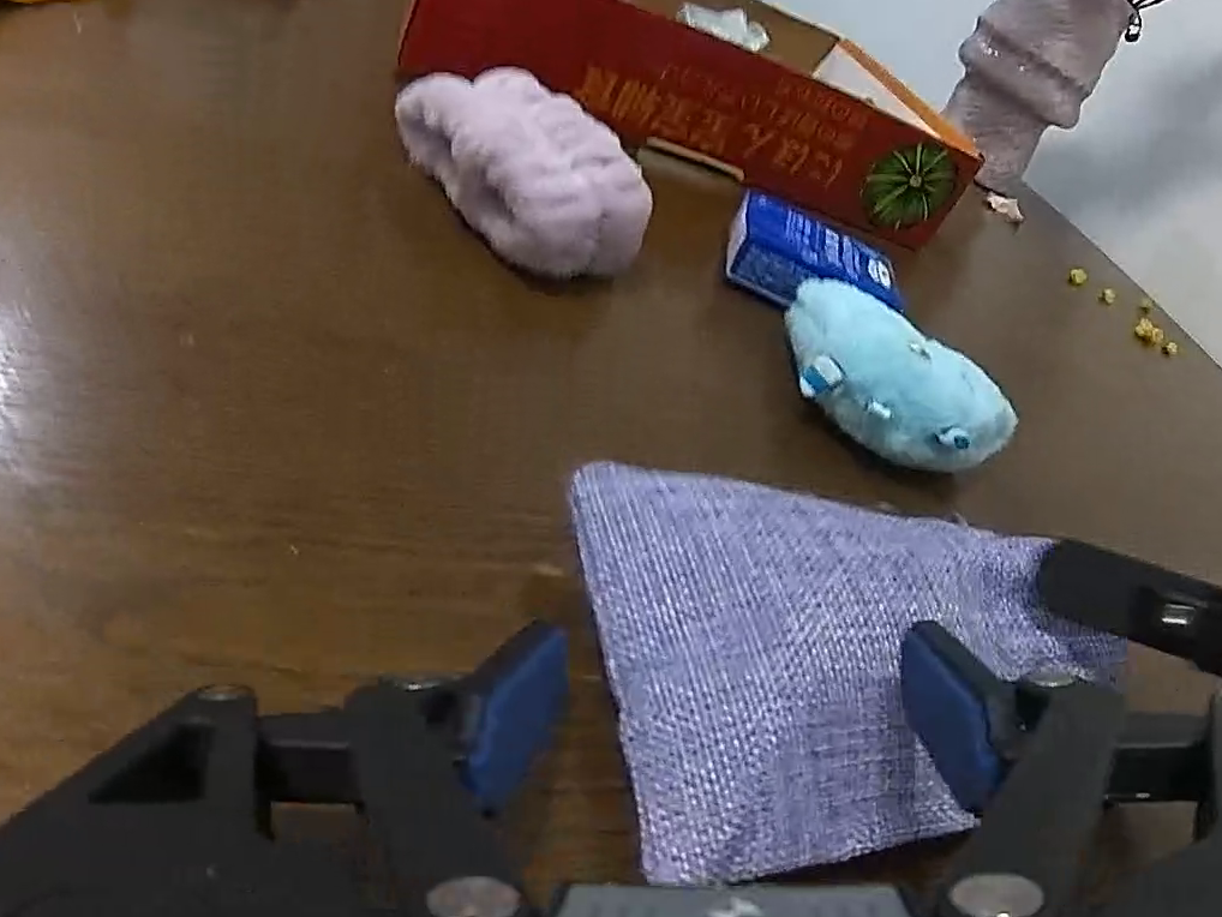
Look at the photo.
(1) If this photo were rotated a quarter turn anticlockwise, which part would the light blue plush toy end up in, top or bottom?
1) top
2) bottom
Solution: 1) top
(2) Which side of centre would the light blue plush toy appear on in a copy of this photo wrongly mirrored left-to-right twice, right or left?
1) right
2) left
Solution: 1) right
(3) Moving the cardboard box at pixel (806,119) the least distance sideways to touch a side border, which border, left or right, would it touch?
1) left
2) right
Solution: 2) right
